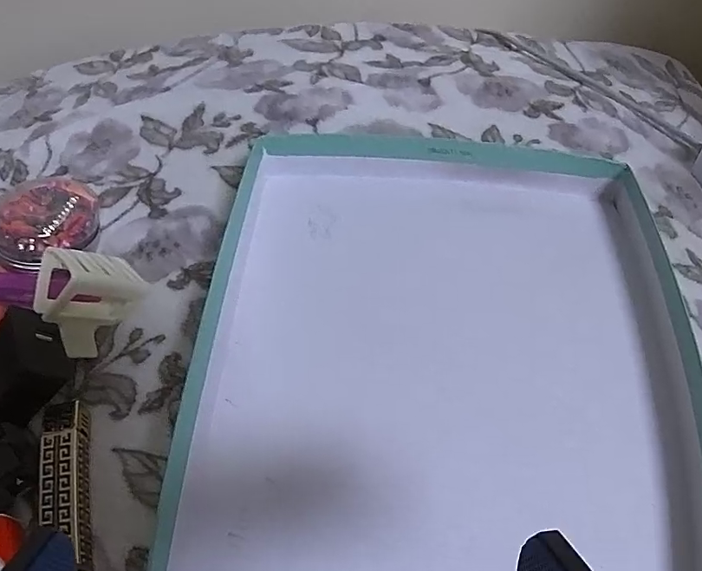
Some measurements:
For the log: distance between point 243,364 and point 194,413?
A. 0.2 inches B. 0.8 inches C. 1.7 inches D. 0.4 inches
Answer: C
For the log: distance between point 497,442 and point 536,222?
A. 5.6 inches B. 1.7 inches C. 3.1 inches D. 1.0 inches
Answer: A
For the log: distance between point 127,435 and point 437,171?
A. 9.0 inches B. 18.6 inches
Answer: A
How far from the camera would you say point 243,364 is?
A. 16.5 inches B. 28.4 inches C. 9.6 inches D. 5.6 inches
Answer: C
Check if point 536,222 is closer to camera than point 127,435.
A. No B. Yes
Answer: A
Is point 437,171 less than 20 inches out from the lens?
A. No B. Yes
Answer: B
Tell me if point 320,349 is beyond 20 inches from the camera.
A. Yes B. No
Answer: B
